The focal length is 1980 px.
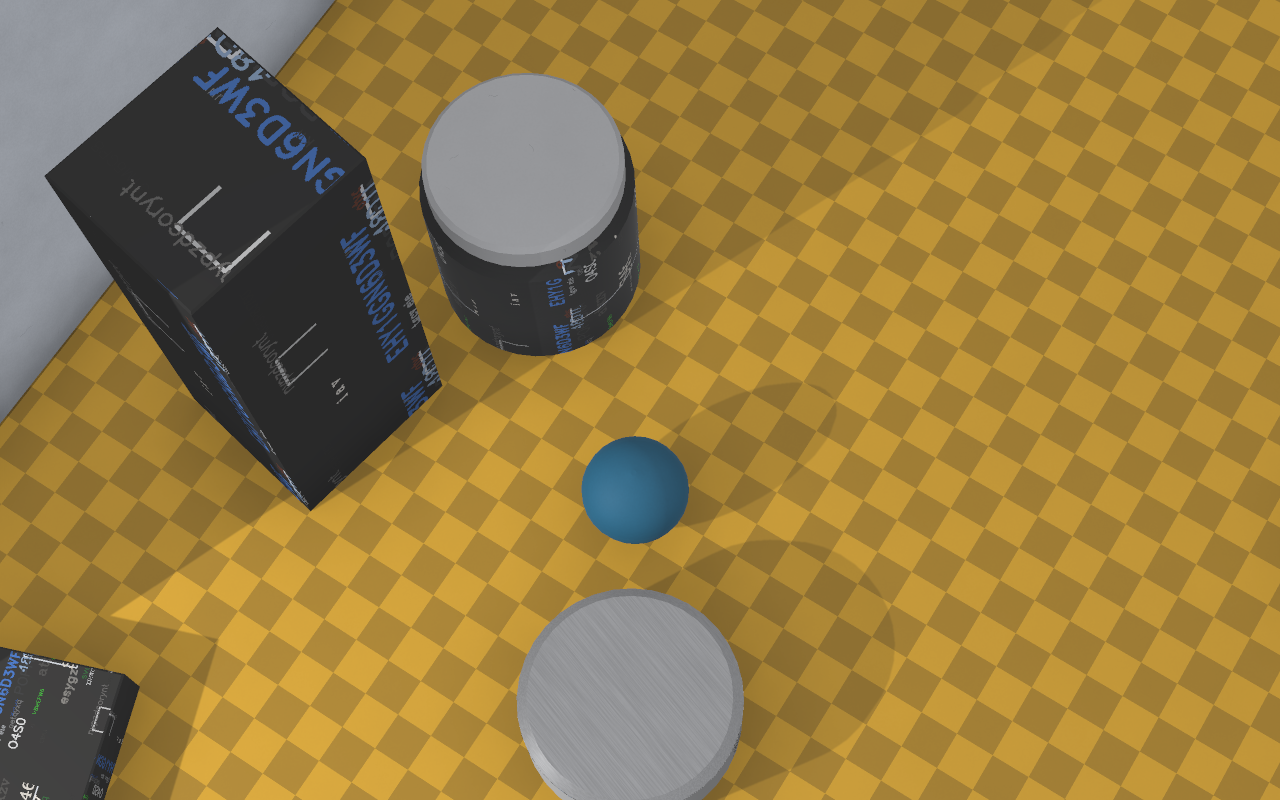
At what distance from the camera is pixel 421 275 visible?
0.838m

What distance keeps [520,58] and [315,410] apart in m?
0.218

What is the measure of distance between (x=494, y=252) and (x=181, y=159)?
0.139m

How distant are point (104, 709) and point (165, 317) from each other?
171 millimetres

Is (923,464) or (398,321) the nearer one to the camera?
(398,321)

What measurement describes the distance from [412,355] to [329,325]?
0.080 m

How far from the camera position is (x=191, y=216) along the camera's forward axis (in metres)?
0.624

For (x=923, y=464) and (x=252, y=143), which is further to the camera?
(x=923, y=464)

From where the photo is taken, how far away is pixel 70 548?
0.799 meters

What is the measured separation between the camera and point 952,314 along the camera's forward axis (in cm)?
82.4

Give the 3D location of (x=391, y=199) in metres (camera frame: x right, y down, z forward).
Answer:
(-0.107, -0.086, 0.851)

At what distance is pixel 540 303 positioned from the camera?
766 mm

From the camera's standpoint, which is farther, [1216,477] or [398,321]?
[1216,477]

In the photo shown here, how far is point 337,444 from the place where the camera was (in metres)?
0.775

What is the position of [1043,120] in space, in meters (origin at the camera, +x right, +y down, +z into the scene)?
(0.174, -0.121, 0.855)

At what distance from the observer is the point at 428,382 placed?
80.4cm

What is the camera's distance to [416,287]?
0.836m
